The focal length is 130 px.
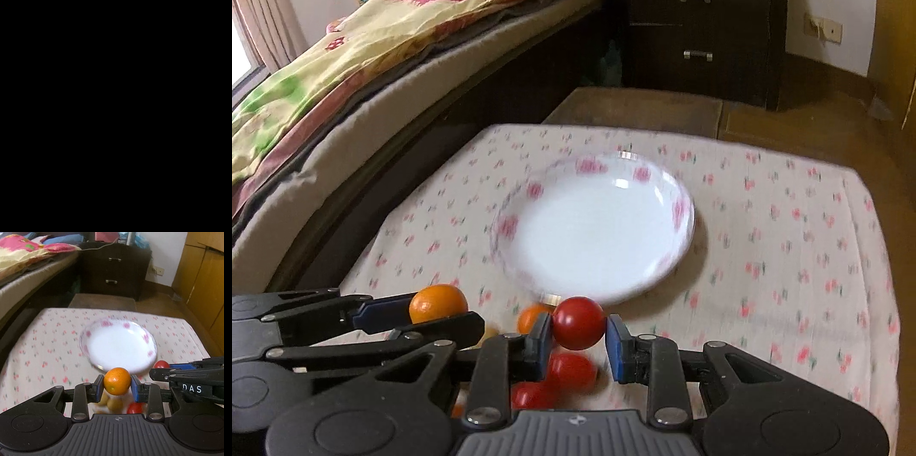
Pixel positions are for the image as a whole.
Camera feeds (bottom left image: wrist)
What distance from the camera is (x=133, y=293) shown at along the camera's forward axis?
3.536ft

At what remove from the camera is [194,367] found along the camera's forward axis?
15.3 cm

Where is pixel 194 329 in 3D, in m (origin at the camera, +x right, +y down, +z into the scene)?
(0.696, -0.132, 0.929)

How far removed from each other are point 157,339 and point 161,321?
11.0cm

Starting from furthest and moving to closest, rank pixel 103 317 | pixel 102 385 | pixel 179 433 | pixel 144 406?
1. pixel 103 317
2. pixel 144 406
3. pixel 102 385
4. pixel 179 433

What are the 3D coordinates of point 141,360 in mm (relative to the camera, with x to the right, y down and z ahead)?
(69, 38, 297)

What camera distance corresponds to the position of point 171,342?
36.9 cm

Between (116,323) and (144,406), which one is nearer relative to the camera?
(144,406)

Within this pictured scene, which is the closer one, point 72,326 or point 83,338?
point 83,338

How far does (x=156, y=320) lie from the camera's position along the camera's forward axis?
17.36 inches

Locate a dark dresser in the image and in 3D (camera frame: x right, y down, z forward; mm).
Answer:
(115, 270), at (23, -599, 921)

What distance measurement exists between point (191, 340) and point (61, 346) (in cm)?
41.2

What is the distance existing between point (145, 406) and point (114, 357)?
13.3 centimetres

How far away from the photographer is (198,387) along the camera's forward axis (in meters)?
0.082

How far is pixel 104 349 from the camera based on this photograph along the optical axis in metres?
0.313

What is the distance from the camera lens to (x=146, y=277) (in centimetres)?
129.9

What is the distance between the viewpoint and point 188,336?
403 millimetres

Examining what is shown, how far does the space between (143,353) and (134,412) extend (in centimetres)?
15.5
